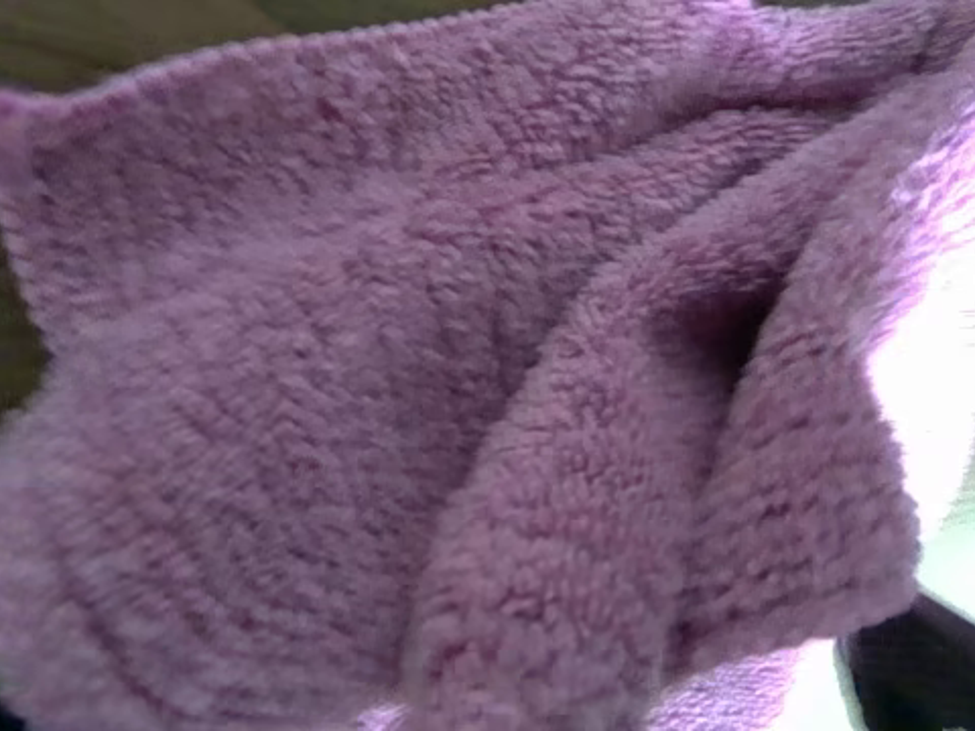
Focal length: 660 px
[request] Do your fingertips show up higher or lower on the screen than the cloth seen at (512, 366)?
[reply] Lower.
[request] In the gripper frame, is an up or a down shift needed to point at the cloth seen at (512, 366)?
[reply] Up.
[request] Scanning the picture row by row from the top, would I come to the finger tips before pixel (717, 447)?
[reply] No.
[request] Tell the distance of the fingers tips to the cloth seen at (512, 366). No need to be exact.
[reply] 3 cm.
